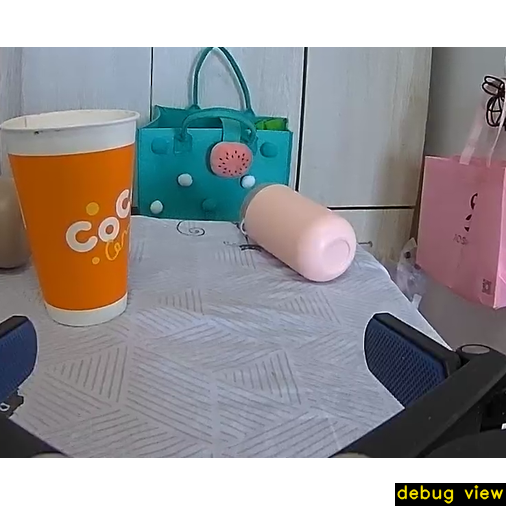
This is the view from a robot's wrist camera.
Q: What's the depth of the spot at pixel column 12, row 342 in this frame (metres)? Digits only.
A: 0.108
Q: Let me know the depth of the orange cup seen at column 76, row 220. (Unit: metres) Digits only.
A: 0.292
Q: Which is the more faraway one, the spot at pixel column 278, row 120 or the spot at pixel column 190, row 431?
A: spot at pixel column 278, row 120
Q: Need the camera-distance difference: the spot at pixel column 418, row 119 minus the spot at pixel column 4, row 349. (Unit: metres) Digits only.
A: 1.127
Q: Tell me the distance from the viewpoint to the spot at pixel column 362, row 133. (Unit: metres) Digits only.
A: 1.206
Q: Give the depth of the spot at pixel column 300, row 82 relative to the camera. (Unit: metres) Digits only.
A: 1.126
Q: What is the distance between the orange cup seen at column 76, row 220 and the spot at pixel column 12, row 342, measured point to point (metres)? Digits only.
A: 0.195
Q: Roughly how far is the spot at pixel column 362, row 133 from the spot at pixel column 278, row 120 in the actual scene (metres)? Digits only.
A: 0.259
